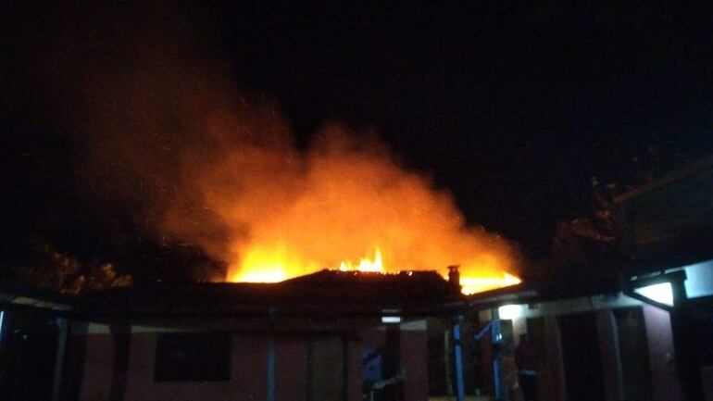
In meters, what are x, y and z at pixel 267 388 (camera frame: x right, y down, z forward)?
(-1.94, 4.09, 13.28)

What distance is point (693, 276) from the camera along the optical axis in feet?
28.1

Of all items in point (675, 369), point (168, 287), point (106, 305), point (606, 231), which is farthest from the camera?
point (606, 231)

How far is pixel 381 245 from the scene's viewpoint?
82.8ft

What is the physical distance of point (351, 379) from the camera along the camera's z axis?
44.9 feet

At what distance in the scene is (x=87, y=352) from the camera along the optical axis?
43.3ft

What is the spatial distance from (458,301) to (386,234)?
1329 centimetres

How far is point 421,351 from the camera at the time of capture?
557 inches

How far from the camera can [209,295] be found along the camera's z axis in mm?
13516

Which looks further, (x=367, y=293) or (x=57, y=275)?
(x=57, y=275)

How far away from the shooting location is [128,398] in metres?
13.0

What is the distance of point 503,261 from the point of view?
26.4 meters

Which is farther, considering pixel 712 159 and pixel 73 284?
pixel 73 284

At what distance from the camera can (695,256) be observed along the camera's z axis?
809cm

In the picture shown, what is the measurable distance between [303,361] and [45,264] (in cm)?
2198

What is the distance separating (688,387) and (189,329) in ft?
31.7

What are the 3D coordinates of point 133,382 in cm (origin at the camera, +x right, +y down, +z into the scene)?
(-479, 392, 1312)

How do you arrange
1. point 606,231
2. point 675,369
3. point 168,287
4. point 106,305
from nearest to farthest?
1. point 675,369
2. point 106,305
3. point 168,287
4. point 606,231

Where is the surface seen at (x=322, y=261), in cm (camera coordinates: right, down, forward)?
(-134, 242, 2417)

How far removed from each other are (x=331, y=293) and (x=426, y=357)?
2.72 m

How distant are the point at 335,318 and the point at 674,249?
710 centimetres

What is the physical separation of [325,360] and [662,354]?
692cm

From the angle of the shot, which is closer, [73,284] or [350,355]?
[350,355]
